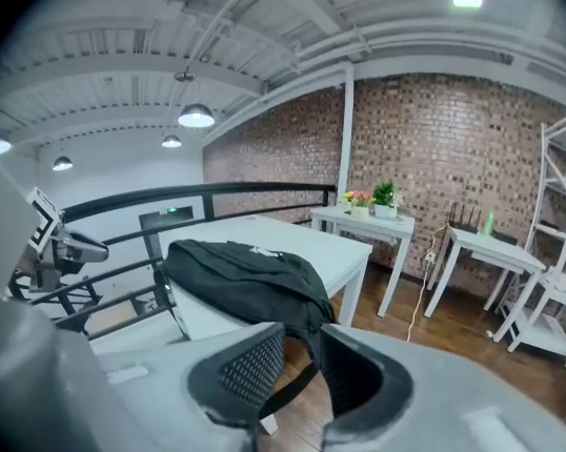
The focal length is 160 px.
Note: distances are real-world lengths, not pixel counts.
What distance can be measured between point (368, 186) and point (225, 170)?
3876mm

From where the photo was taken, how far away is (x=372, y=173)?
1.642m

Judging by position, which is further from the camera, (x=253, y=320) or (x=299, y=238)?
(x=299, y=238)

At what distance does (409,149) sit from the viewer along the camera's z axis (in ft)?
4.229

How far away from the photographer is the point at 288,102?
2343 millimetres

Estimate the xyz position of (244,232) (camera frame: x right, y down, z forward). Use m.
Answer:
(-0.176, 0.030, 0.723)

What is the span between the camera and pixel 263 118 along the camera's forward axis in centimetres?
285.2

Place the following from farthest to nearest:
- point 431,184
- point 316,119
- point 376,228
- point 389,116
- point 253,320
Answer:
point 316,119 > point 389,116 > point 431,184 > point 376,228 > point 253,320

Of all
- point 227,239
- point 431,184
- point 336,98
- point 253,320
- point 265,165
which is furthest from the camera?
point 265,165

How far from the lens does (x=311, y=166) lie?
2.268m

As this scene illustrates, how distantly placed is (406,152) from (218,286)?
1.972 metres

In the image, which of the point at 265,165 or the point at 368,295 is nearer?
the point at 368,295

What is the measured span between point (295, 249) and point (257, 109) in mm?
3419

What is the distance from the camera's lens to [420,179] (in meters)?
1.265

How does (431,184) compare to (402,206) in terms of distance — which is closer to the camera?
(431,184)

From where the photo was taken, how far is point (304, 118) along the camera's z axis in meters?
2.195

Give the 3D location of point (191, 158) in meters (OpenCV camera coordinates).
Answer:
(-3.239, -2.428, 5.188)

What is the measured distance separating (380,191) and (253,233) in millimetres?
909

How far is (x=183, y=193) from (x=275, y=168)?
2.181 meters

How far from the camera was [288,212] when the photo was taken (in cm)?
277.8

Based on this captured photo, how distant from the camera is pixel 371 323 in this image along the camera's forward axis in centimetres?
99.5

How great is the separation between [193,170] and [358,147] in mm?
5625

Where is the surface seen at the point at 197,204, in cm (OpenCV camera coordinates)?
(-323.9, -84.9, 575.2)
